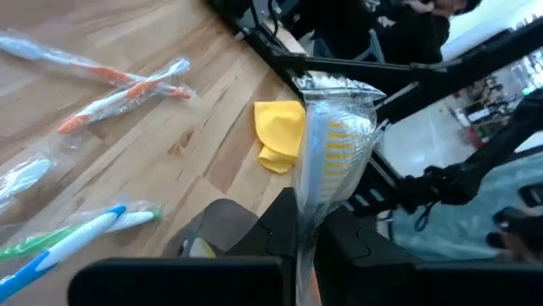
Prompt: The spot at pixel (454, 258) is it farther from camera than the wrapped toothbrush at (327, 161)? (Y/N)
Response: Y

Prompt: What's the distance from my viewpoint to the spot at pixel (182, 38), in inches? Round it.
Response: 16 inches

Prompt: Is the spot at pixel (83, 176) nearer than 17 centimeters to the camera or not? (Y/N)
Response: N

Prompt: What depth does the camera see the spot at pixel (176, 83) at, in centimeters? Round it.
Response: 37 centimeters

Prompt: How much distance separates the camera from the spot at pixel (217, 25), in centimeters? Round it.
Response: 49 centimeters

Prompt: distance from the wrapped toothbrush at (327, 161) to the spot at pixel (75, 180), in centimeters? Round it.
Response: 25 centimeters

